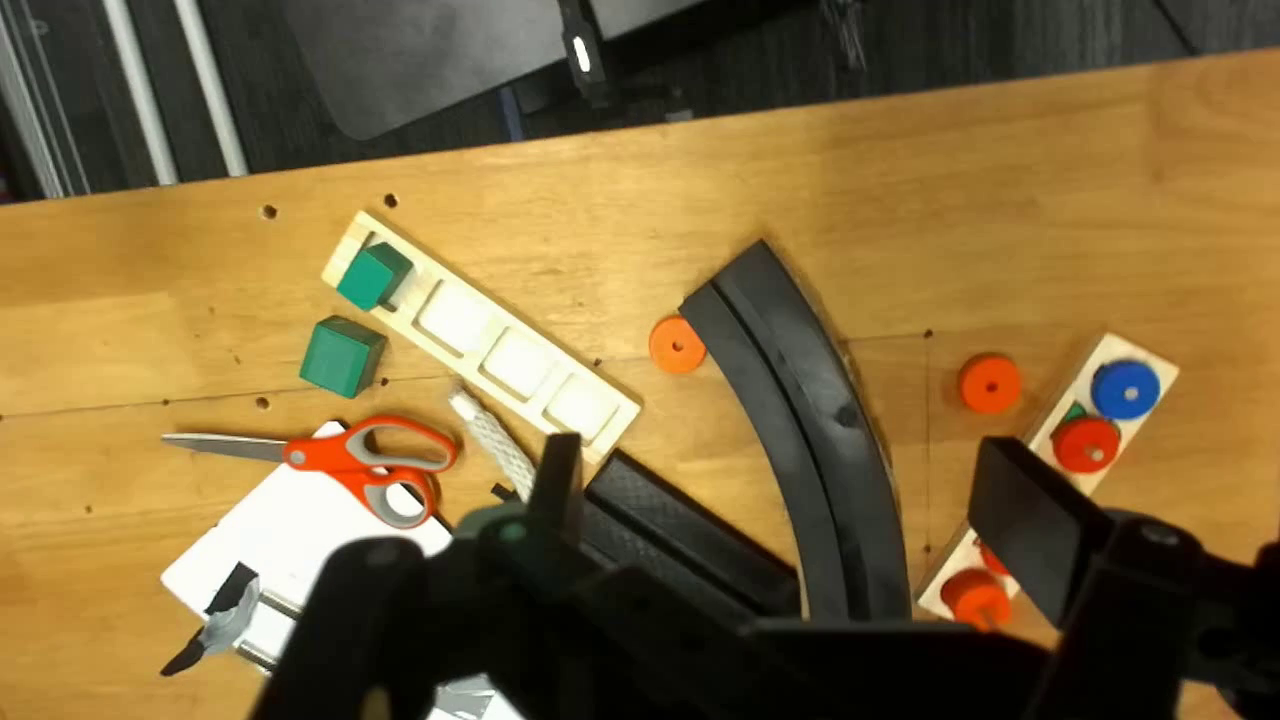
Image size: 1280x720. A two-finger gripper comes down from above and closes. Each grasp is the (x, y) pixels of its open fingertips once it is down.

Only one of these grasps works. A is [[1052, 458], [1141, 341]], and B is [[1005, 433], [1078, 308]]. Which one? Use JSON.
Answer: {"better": "A", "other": "misses"}

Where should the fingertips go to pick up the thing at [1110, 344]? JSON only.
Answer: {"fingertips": [[1047, 378], [1148, 428]]}

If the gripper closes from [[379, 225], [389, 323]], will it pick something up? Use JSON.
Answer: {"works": true}

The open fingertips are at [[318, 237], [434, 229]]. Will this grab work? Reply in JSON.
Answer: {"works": false, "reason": "slips"}

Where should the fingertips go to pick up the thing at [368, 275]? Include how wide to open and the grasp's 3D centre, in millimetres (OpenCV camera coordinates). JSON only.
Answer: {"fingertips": [[337, 239], [427, 312]], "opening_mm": 73, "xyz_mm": [-166, -56, 468]}

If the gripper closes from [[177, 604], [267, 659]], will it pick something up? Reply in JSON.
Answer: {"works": true}

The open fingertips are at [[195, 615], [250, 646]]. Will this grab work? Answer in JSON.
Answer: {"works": true}

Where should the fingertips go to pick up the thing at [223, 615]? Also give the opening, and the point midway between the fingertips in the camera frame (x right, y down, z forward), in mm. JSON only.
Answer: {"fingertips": [[190, 608], [250, 653]], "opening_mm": 55, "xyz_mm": [-314, 199, 547]}

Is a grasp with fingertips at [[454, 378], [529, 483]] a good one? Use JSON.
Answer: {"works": true}

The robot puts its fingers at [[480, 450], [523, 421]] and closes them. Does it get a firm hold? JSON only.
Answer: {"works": true}

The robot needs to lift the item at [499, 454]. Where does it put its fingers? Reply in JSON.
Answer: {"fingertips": [[450, 379], [541, 474]]}

